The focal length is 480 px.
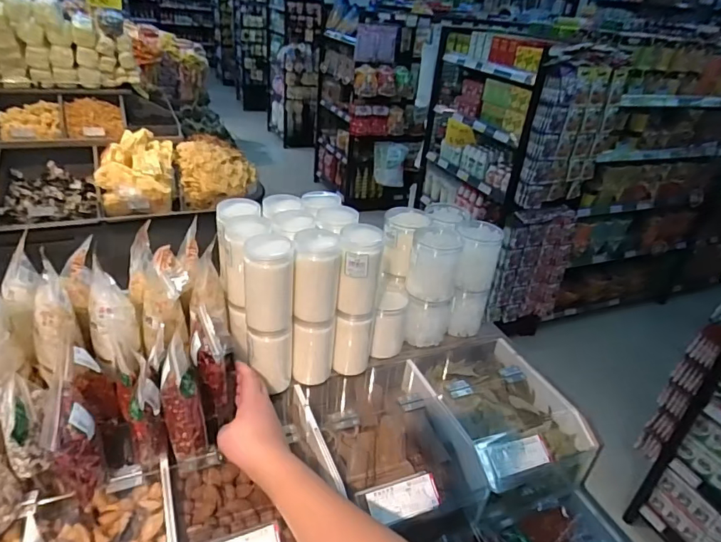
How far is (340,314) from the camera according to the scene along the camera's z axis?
2.337 feet

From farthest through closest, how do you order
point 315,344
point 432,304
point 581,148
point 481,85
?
point 481,85
point 581,148
point 432,304
point 315,344

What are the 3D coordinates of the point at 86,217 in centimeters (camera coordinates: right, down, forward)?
(-122.9, -23.8, 215.0)

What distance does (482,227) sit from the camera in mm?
827

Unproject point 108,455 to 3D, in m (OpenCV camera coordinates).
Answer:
(-0.324, 0.237, 0.616)

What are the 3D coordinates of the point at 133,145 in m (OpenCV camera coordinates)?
(-1.065, -0.587, 2.249)

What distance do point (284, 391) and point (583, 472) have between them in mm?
478

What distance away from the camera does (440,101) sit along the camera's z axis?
2644 millimetres

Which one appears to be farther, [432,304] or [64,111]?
[64,111]

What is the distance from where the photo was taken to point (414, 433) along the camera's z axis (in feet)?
2.321

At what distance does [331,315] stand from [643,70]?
2.202m

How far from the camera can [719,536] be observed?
161.7cm

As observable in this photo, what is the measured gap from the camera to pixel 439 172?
278.5 centimetres

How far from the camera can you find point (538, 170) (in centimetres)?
206.0

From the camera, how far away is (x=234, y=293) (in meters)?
0.671

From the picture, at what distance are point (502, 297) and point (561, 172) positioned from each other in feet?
2.239

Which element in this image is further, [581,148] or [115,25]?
[115,25]

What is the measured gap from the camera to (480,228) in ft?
2.686

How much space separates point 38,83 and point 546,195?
2.476 meters

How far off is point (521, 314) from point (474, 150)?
2.998 ft

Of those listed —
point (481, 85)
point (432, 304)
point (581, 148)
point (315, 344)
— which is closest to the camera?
point (315, 344)

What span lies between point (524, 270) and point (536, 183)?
0.507 metres

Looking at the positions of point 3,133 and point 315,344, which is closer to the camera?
point 315,344
